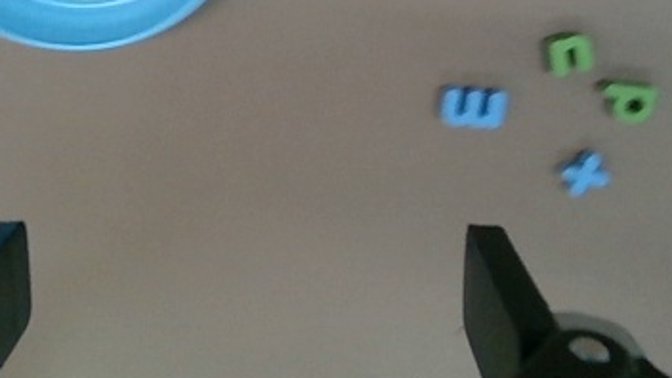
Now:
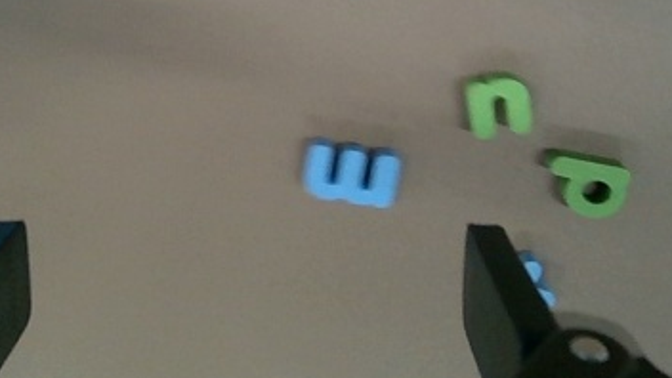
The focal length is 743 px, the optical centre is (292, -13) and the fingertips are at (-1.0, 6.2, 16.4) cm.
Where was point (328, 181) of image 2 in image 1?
[457, 113]
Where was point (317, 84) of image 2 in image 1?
[449, 48]
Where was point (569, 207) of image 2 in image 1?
[617, 117]
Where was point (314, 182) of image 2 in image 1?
[447, 115]
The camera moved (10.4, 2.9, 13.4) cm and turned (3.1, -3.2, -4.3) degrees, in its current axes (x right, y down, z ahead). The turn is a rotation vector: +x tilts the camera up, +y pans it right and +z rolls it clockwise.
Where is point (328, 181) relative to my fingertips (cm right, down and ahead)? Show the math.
Match in image 1: (457, 113)
Lens distortion: small
With the camera's turn undone = (457, 113) rotated by (-3.1, 3.2, 4.3) degrees = (491, 171)
Parallax in x = 491 - 328 = 163 px
Pixels from centre = 491 - 292 = 199 px
Depth = (focal length × move right - pixels from centre × move ahead) / parallax = (743 × 10.4 - 199 × 13.4) / 163 = (7727.2 - 2666.6) / 163 = 5060.6 / 163 = 31.0 cm
Right of the camera = (x - centre x) × depth / focal length = (328 - 292) × 31.0 / 743 = 1.5 cm
Down from the camera = (y - centre y) × depth / focal length = (181 - (-13)) × 31.0 / 743 = 8.1 cm
Offset = (right, down, depth) - fingertips = (1.5, 8.1, 31.0) - (-1.0, 6.2, 16.4) = (2.5, 1.9, 14.6) cm
Between the fingers? no
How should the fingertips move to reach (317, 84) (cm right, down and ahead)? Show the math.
Match in image 1: (449, 48)
Lens distortion: small
With the camera's turn undone = (449, 48) rotated by (-3.1, 3.2, 4.3) degrees = (487, 103)
Parallax in x = 487 - 317 = 170 px
Pixels from centre = 487 - 292 = 195 px
Depth = (focal length × move right - pixels from centre × move ahead) / parallax = (743 × 10.4 - 195 × 13.4) / 170 = (7727.2 - 2613) / 170 = 5114.2 / 170 = 30.1 cm
Right of the camera = (x - centre x) × depth / focal length = (317 - 292) × 30.1 / 743 = 1.0 cm
Down from the camera = (y - centre y) × depth / focal length = (84 - (-13)) × 30.1 / 743 = 3.9 cm
Offset = (right, down, depth) - fingertips = (1.0, 3.9, 30.1) - (-1.0, 6.2, 16.4) = (2.0, -2.3, 13.7) cm
Between the fingers? no
